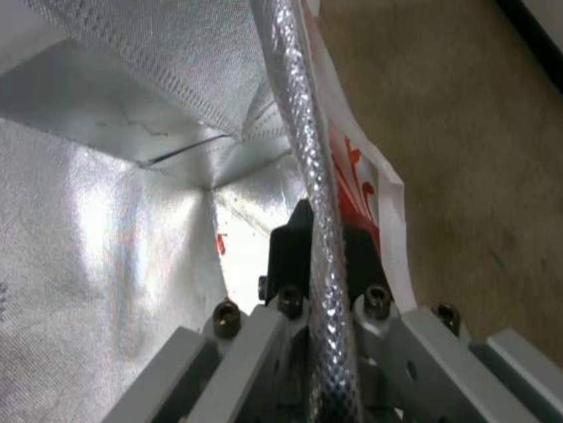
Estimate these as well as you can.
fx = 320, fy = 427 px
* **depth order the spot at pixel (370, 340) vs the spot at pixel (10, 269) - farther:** The spot at pixel (10, 269)
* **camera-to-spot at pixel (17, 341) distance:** 198 millimeters
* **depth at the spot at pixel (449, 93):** 852 millimeters
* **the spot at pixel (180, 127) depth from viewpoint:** 225 millimeters
